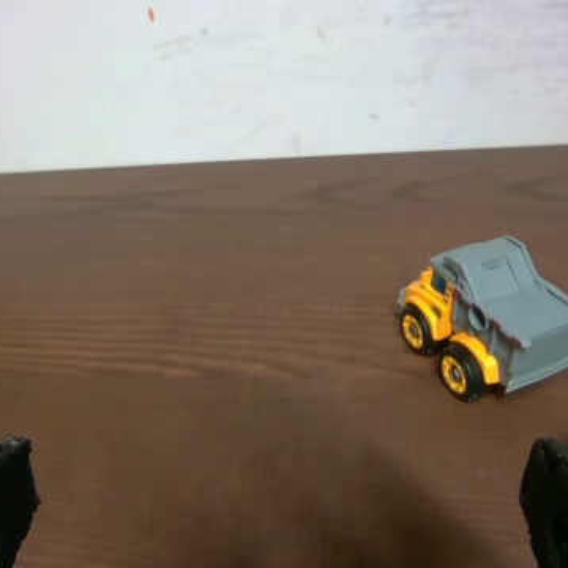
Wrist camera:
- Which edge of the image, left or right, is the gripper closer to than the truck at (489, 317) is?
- left
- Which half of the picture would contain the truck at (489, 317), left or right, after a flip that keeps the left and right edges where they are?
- right
